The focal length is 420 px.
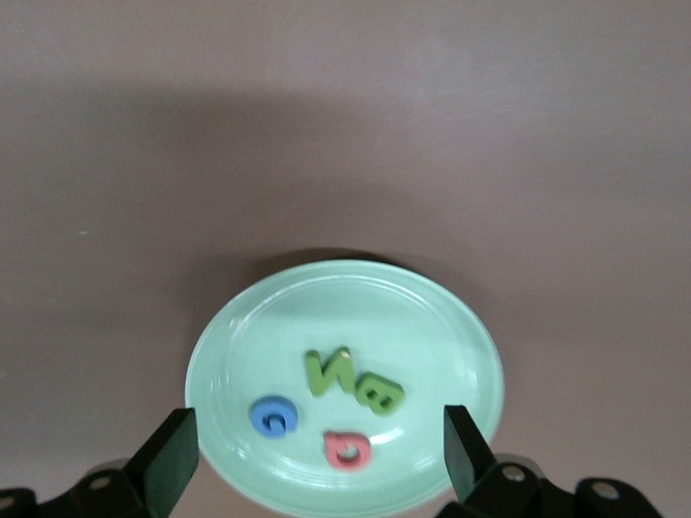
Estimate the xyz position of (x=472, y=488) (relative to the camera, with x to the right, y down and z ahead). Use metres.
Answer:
(0.034, 0.062, 0.112)

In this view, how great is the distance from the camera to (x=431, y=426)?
29.5cm

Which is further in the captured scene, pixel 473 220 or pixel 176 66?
pixel 473 220

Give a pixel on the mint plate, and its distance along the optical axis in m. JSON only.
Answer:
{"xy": [454, 335], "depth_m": 0.268}

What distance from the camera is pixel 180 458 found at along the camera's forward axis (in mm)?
133

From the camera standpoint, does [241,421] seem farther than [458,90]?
Yes

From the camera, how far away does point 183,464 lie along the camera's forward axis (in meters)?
0.135

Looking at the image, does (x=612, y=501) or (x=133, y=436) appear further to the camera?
(x=133, y=436)

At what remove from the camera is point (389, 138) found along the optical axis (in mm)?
232

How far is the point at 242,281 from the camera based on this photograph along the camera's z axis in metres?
0.258

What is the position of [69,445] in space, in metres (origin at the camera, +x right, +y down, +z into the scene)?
(-0.201, 0.133, 0.299)

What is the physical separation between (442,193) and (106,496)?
8.12 inches

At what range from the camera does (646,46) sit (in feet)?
0.716

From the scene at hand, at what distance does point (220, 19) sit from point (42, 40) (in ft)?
0.300

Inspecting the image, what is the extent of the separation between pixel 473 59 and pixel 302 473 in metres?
0.292

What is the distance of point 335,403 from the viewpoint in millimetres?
288

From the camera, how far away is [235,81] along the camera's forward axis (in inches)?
8.66

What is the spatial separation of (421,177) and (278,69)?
0.319 ft
